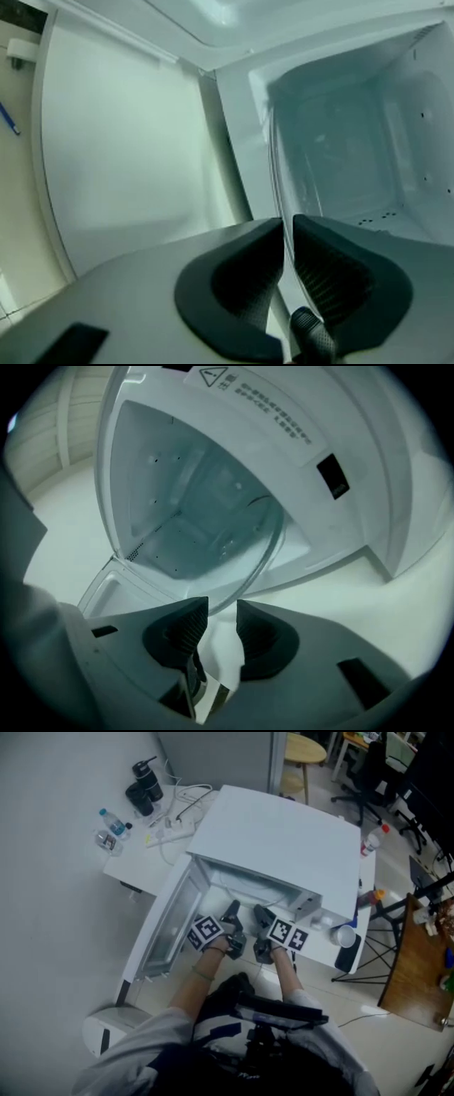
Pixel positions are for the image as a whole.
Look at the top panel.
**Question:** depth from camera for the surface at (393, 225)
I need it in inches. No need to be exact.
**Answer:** Somewhere near 10 inches.

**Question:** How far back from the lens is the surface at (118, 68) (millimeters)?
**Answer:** Maybe 93 millimeters.

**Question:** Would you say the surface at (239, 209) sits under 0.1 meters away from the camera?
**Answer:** No

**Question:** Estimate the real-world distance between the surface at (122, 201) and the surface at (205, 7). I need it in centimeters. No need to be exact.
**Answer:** Close to 10 centimeters.

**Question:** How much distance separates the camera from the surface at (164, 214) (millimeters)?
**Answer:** Close to 118 millimeters.

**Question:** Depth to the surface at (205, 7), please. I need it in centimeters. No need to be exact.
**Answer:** Estimated at 7 centimeters.

